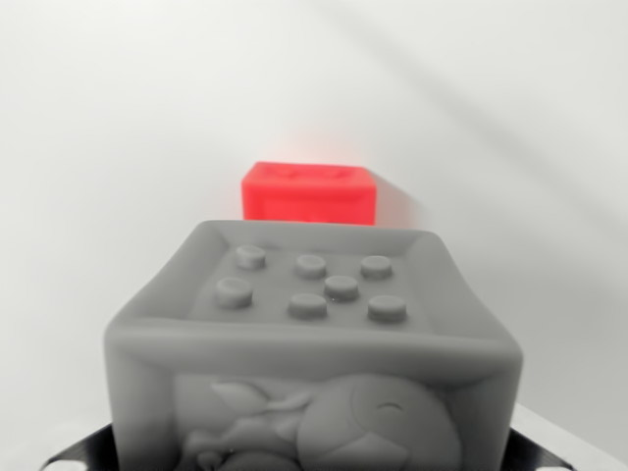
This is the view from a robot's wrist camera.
What distance is pixel column 443, row 93 from the camera at?
9.1 in.
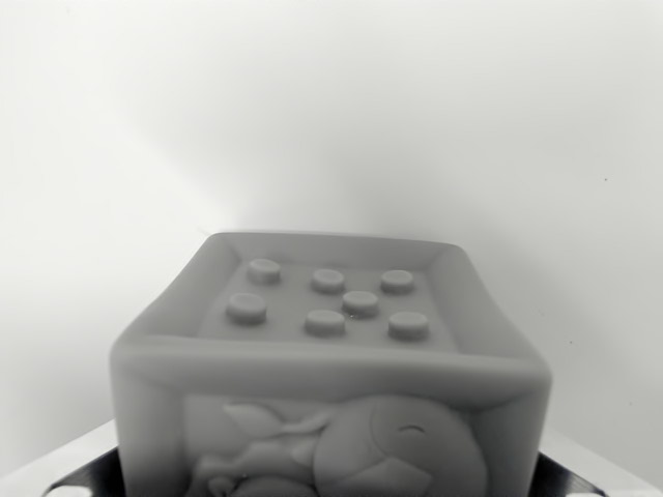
What distance is pixel column 203, row 202 from the camera at?
4.5 in.
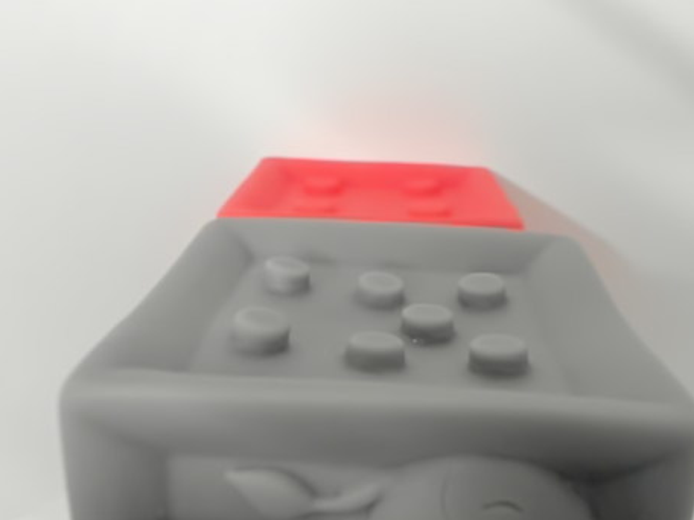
What distance is pixel column 265, row 186 from the camera at?
6.1 in.
